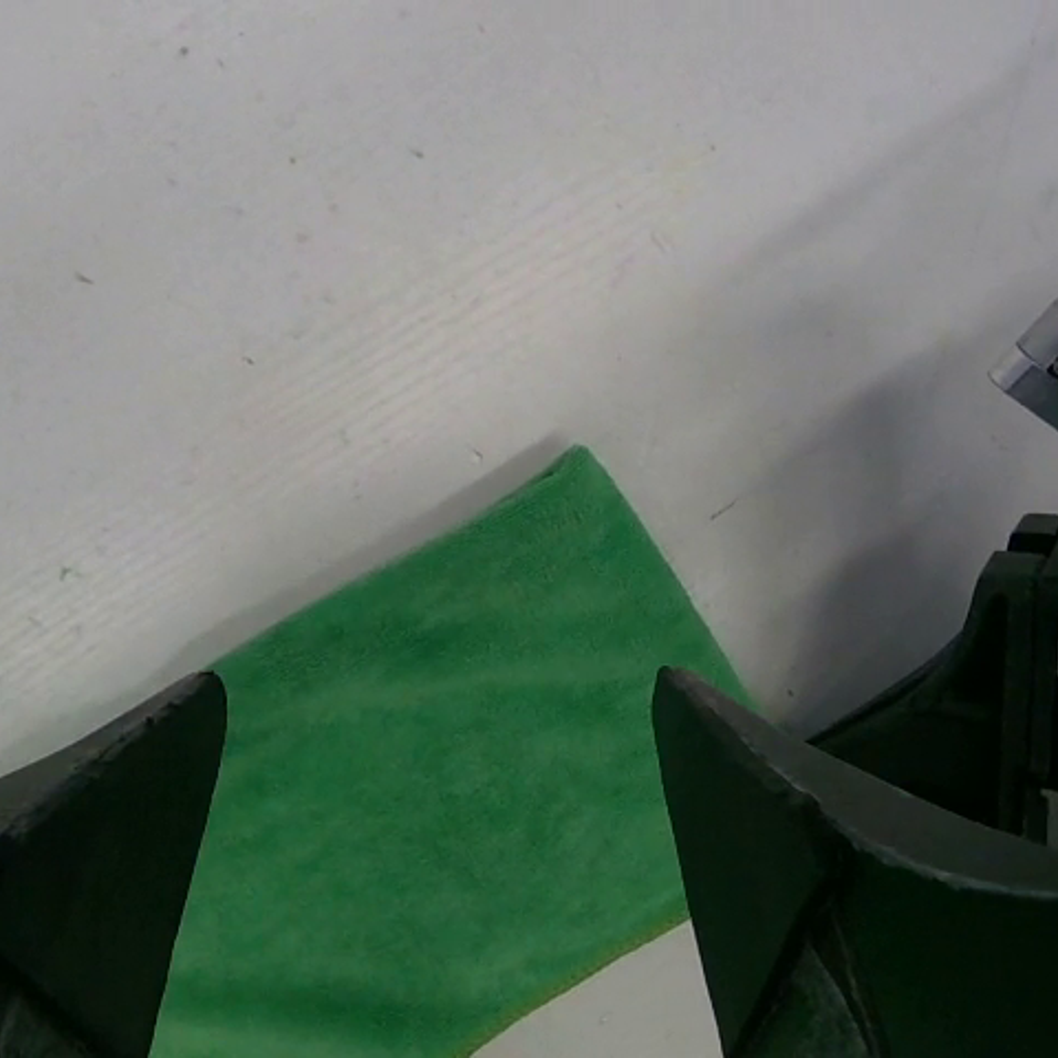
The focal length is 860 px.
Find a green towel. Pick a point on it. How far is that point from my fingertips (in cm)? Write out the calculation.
Where the fingertips would meet: at (440, 678), depth ≈ 14.8 cm
Green towel: at (437, 838), depth ≈ 26.8 cm
Forward = object depth - fingertip depth = 26.8 - 14.8 = 12.0 cm
Right of the fingertips ≈ -0.8 cm
Down from the fingertips ≈ 7.0 cm
Straight-line distance = sqrt(forward^2 + right^2 + down^2) = sqrt(12.0^2 + (-0.8)^2 + 7.0^2) = 13.9 cm
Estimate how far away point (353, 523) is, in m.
0.271
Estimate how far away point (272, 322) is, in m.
0.262
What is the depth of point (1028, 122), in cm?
27.9
